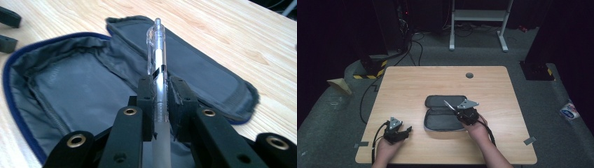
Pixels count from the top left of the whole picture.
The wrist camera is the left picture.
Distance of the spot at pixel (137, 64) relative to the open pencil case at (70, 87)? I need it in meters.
Somewhere around 0.086 meters.
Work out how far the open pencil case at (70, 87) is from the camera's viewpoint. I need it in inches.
About 7.2 inches.
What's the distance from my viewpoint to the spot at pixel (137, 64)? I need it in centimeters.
I'd estimate 18.4 centimeters.
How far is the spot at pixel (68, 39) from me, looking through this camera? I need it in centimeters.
I'd say 19.0 centimeters.
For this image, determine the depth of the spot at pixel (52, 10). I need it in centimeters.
28.2 centimeters or so.
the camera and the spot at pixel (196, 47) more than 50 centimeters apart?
No.
